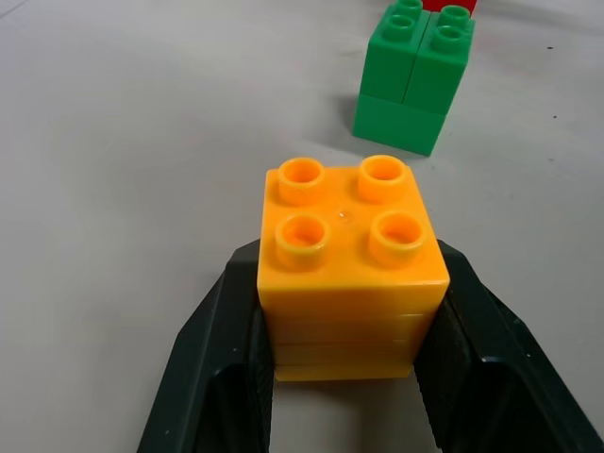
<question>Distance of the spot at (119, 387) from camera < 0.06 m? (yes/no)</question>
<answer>No.</answer>
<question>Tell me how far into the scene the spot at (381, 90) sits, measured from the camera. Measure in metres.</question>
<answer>The camera depth at the spot at (381, 90) is 0.129 m.</answer>
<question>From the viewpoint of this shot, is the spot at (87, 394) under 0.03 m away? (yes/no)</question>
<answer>No.</answer>
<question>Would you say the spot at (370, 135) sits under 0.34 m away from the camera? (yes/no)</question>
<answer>Yes.</answer>
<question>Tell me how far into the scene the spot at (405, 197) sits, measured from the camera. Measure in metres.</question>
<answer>Relative to the camera, the spot at (405, 197) sits at a depth of 0.077 m.</answer>
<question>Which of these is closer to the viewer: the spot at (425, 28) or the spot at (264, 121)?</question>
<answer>Out of the spot at (425, 28) and the spot at (264, 121), closest to the camera is the spot at (425, 28).</answer>
